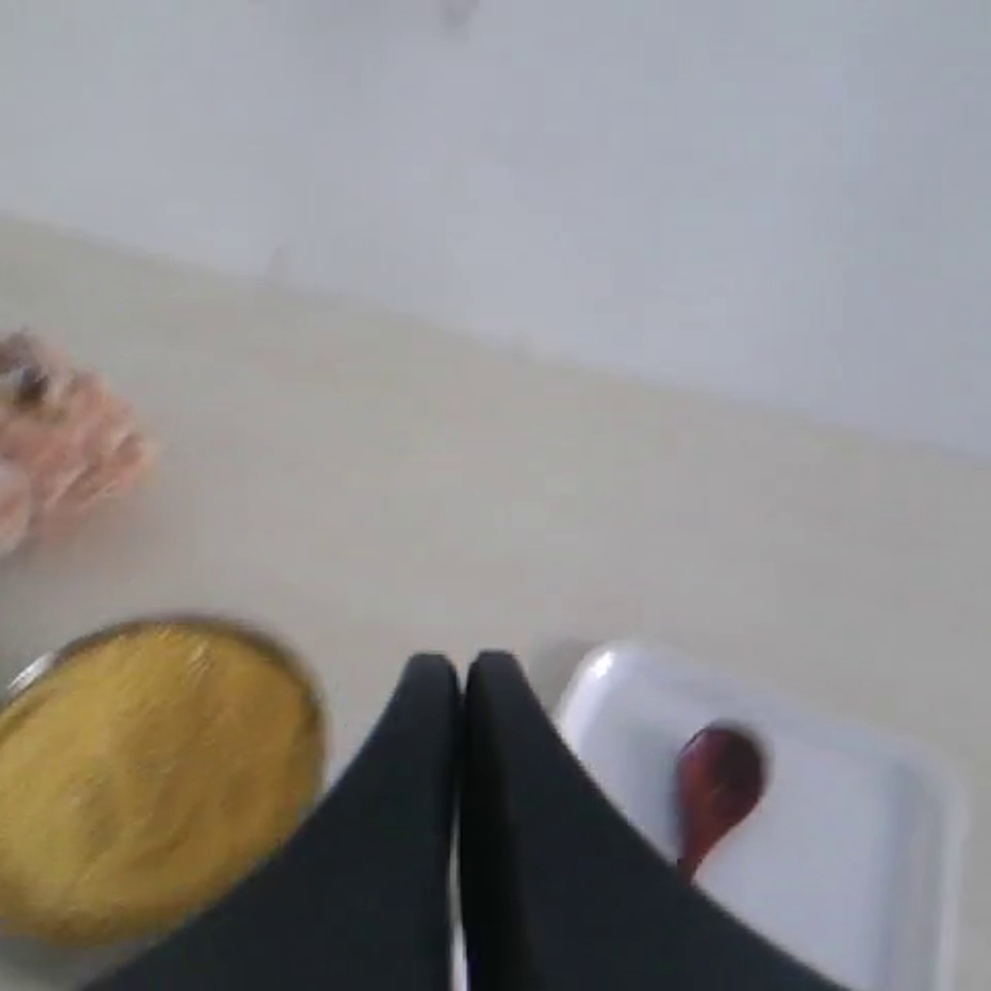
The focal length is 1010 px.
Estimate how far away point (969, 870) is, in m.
0.46
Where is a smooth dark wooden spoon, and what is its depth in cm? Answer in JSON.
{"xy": [719, 764], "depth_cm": 49.2}
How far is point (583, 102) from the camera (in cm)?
67.7
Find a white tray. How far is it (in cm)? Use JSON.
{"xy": [843, 866], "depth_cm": 46.6}
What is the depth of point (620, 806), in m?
0.48
